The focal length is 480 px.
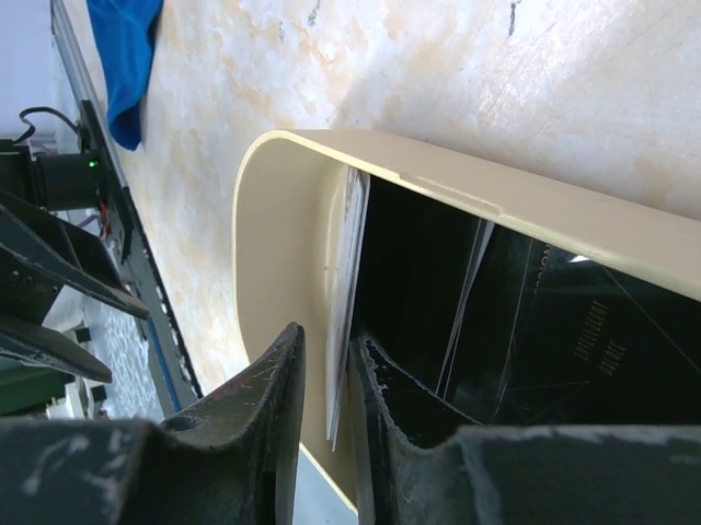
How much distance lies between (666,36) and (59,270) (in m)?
0.23

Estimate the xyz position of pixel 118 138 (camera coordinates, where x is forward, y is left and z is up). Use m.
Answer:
(0.393, 0.196, 0.105)

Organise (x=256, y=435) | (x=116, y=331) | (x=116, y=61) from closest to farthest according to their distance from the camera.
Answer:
(x=256, y=435), (x=116, y=61), (x=116, y=331)

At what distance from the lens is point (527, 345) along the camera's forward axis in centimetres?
12.1

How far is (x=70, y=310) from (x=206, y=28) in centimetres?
76.3

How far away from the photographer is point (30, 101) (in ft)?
2.42

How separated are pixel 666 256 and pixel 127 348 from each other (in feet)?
2.08

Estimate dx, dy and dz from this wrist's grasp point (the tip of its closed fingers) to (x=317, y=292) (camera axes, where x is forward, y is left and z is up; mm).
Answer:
(44, 6, 9)

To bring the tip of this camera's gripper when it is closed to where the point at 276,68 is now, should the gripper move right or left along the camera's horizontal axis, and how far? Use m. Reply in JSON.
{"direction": "left", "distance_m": 0.026}

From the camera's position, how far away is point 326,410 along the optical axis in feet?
0.53

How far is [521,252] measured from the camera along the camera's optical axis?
0.12 meters

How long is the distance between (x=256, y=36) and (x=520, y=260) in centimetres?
17.0

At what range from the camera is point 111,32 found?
376 millimetres

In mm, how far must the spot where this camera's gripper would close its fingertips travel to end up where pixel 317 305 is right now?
45

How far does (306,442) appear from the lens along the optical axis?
15.1 cm

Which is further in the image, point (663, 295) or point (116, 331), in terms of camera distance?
point (116, 331)

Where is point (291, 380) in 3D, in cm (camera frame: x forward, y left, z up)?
(11.2, 1.4, -2.8)

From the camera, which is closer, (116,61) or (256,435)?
(256,435)

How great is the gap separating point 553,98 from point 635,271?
0.214 ft

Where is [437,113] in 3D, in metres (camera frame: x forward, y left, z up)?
(0.144, -0.026, 0.045)

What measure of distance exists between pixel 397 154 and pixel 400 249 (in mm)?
46

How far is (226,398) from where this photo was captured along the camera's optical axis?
0.09 m

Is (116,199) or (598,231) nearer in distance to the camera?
(598,231)

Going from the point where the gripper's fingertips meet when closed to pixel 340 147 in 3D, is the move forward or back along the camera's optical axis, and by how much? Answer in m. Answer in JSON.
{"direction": "back", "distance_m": 0.032}

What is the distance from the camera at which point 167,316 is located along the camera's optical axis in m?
0.44

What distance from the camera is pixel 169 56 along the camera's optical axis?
316 mm

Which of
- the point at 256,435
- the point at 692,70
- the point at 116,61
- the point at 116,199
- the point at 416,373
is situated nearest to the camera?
the point at 256,435
